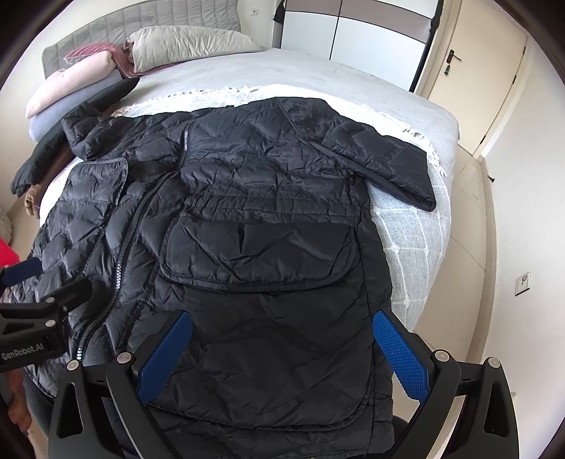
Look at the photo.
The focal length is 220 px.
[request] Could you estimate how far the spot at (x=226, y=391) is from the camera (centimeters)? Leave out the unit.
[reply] 12.4
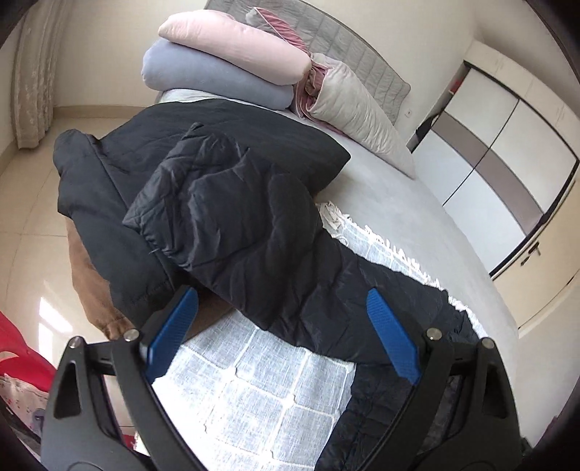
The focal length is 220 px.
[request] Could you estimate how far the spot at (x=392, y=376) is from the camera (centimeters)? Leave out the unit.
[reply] 21.9
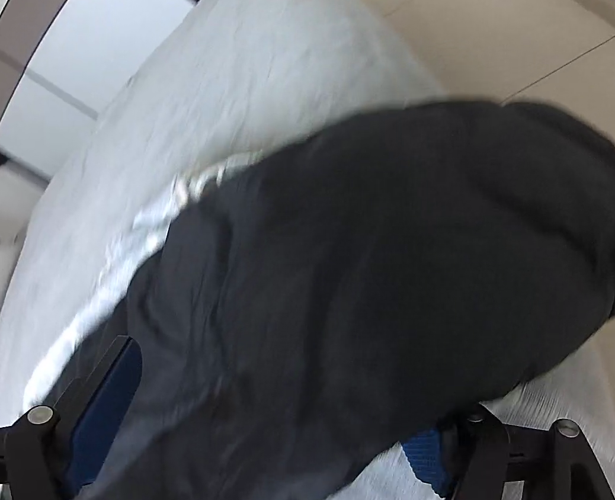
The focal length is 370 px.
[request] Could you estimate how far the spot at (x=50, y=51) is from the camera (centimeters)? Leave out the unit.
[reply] 130.1
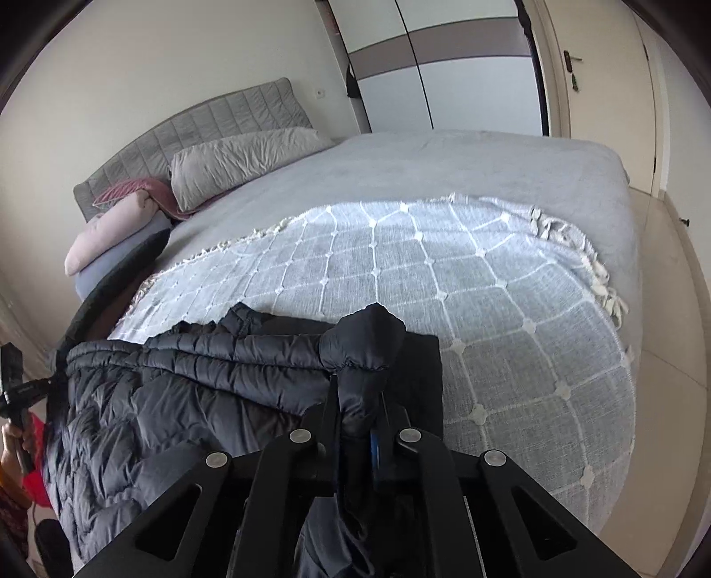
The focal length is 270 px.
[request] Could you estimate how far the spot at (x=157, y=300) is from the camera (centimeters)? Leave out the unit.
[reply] 52.4
